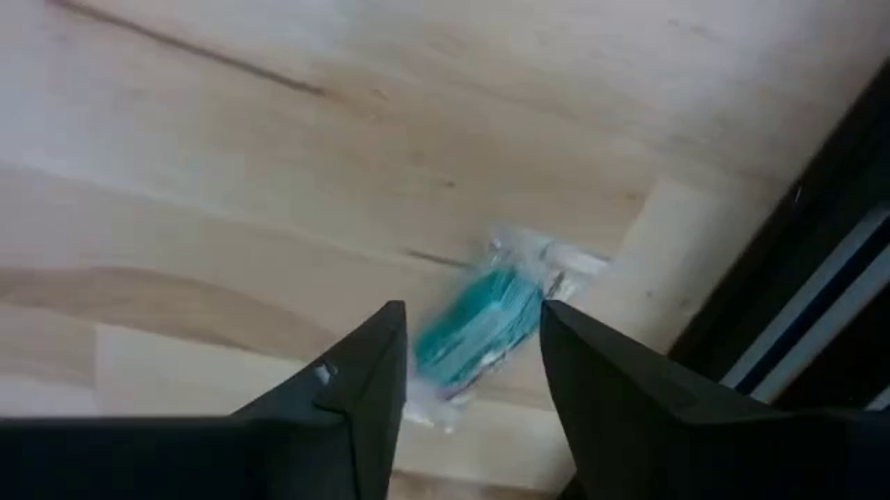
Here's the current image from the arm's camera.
Query: How much approach distance remains between the fingertips and the teal-wrapped sweet @ <473, 329>? Reply in plain English.
Result: Only counting the approach direction, the teal-wrapped sweet @ <473, 329> is forward of the fingertip plane by 1.1 inches.
Query: Compute the x-y correction (end-effector frame, no approach) needed to point the gripper at the teal-wrapped sweet @ <473, 329>. Reply in plain English.
Result: Pointing the fingers straight at the teal-wrapped sweet @ <473, 329> calls for a shift of 0.1 inches to the left and 0.7 inches down.
